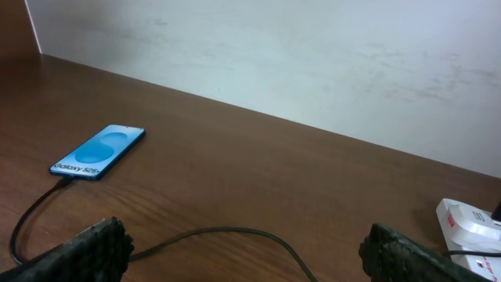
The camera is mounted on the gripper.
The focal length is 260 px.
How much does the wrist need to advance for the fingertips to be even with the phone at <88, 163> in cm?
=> ~26.2 cm.
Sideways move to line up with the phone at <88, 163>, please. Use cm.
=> Left by 24.6 cm.
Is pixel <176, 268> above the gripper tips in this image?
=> No.
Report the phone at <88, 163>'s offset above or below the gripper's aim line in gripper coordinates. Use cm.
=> Down by 12.1 cm.
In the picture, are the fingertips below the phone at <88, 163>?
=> Yes.
